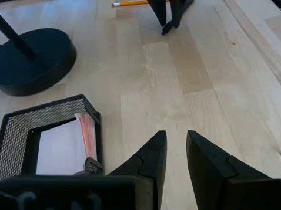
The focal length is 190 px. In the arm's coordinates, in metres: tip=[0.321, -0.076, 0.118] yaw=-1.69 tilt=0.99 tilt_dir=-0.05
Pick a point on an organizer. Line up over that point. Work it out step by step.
Organizer: pixel (46, 140)
Spot straight below the gripper: (181, 190)
Gap right in the picture ≈ -0.176 m
Gap up in the picture ≈ 0.067 m
Picture right, in the arm's axes = (cos(yaw), sin(yaw)) = (cos(-1.69), sin(-1.69)) = (-0.119, -0.993)
Picture up, in the arm's axes = (-sin(yaw), cos(yaw)) = (0.993, -0.119)
Move = gap right · picture right + gap up · picture up = -0.176 · (-0.119, -0.993) + 0.067 · (0.993, -0.119) = (0.087, 0.167) m
New position = tip + move = (0.321, -0.076) + (0.087, 0.167) = (0.408, 0.091) m
Length of the move = √(0.087² + 0.167²) = 0.188 m
Lined up already (within 0.02 m)? 0.188 ≥ 0.02, so no
